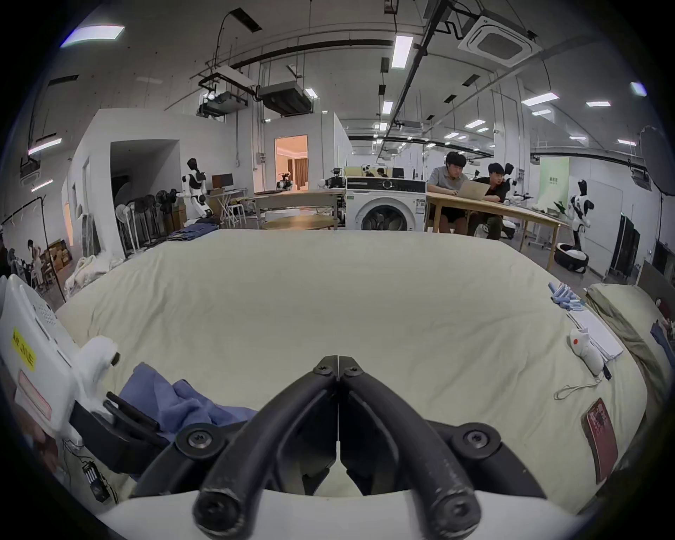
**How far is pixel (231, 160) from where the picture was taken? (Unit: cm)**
496.7

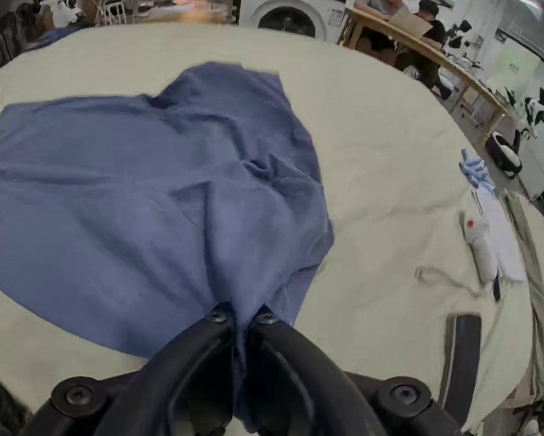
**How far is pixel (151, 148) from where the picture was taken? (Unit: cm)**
26.1

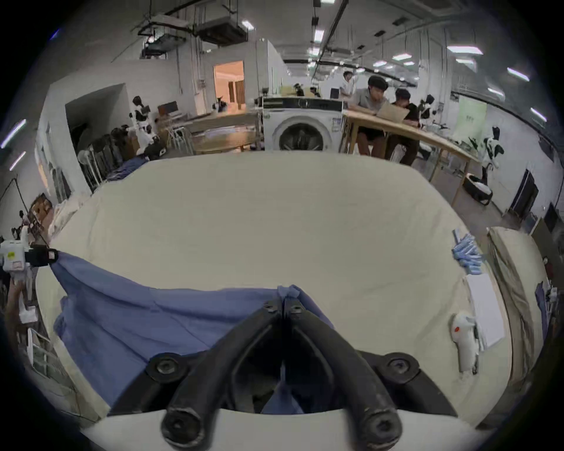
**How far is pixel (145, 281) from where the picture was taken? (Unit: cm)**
26.1

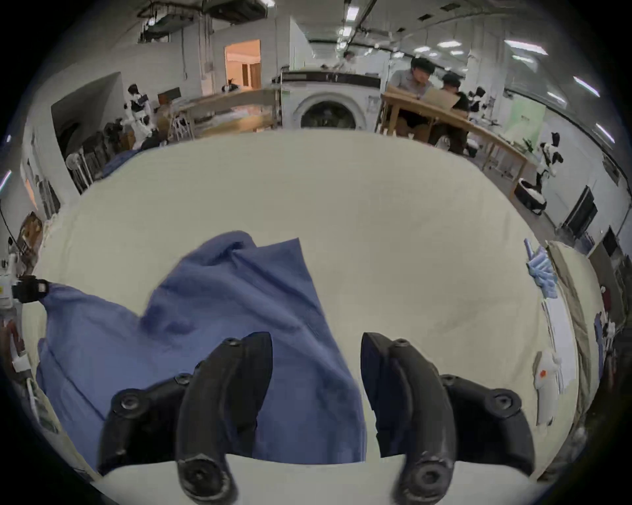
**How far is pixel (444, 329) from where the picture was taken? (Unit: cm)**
16.1

